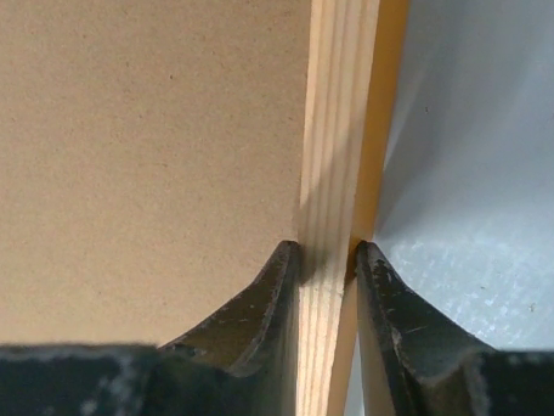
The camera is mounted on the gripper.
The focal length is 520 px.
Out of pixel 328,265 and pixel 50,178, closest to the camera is pixel 328,265.
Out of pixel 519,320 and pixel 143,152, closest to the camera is pixel 519,320.
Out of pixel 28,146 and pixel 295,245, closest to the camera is pixel 295,245.
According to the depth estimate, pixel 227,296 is 188 millimeters from the camera.
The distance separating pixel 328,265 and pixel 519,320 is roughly 53 millimeters.
